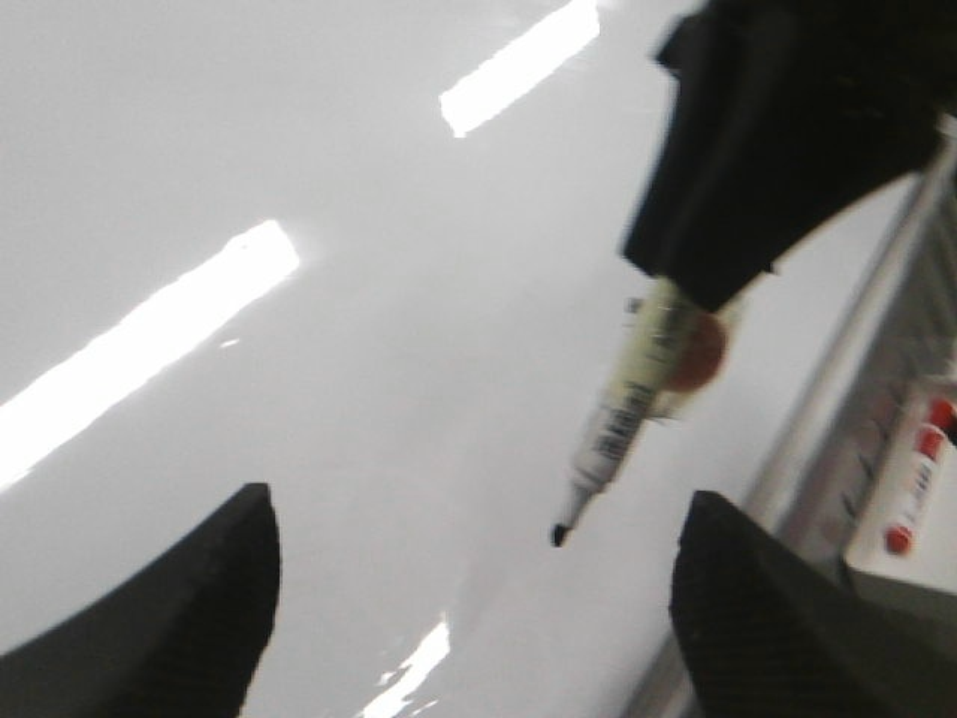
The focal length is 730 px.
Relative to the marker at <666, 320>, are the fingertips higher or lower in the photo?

lower

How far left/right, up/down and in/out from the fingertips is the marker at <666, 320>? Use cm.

right by 5.2cm, up by 0.4cm and forward by 9.0cm

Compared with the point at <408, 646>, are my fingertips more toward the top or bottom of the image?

top

